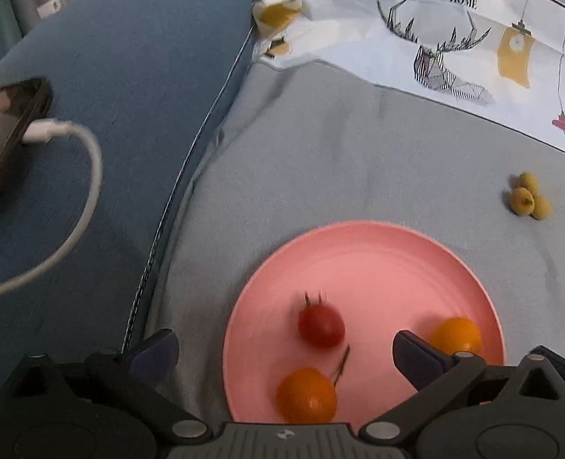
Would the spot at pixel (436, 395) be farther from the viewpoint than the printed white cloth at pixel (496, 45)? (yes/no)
No.
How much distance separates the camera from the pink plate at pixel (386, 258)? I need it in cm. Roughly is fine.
Looks like 24 cm.
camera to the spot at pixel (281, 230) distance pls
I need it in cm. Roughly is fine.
About 25 cm from the camera.
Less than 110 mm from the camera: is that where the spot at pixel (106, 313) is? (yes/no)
No.
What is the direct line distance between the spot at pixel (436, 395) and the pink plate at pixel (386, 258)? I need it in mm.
178 mm or so.
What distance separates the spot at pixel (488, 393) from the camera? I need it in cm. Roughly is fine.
The spot at pixel (488, 393) sits about 7 cm away.
